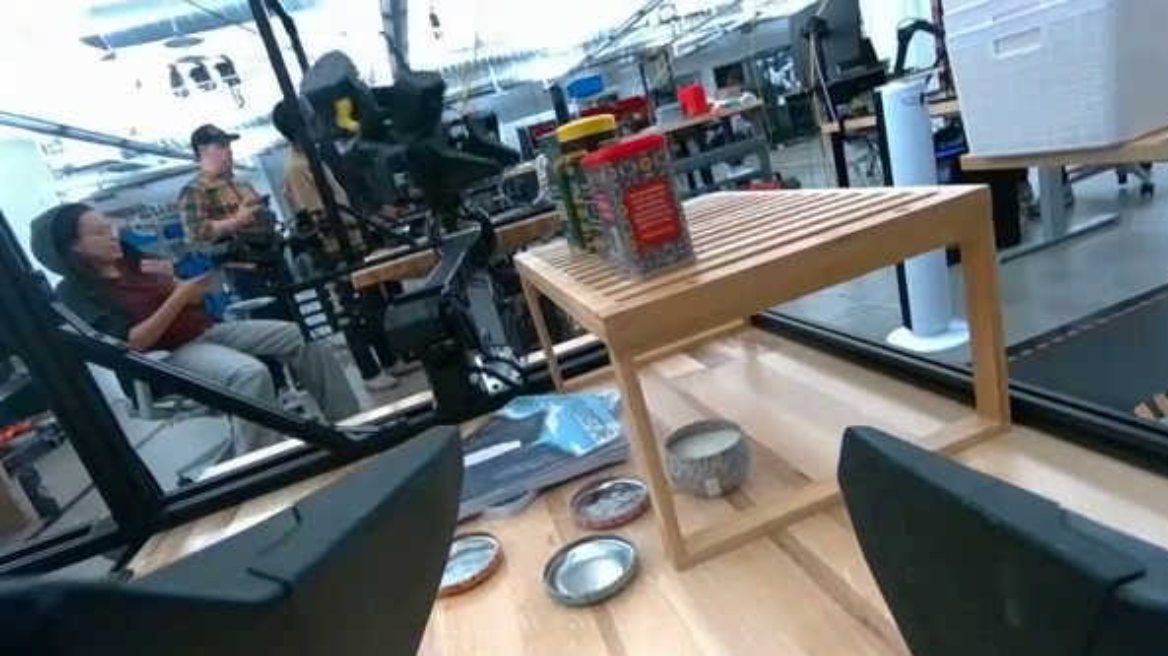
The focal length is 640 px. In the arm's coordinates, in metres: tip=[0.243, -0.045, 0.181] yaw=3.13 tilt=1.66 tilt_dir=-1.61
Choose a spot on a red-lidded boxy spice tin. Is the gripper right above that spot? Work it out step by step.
Red-lidded boxy spice tin: at (641, 219)
Spot straight below the gripper: below the picture
Offset right in the picture ≈ 0.023 m
Offset up in the picture ≈ 0.298 m
Picture right, in the arm's axes = (cos(yaw), sin(yaw)) = (cos(3.13), sin(3.13)) = (-1.000, 0.012)
Picture up, in the arm's axes = (-sin(yaw), cos(yaw)) = (-0.012, -1.000)
Move = offset right · picture right + offset up · picture up = 0.023 · (-1.000, 0.012) + 0.298 · (-0.012, -1.000) = (-0.027, -0.298) m
New position = tip + move = (0.243, -0.045) + (-0.027, -0.298) = (0.216, -0.343) m
Distance to move = √((-0.027)² + (-0.298)²) = 0.299 m
Lined up (within 0.02 m)? 0.299 ≥ 0.02, so no
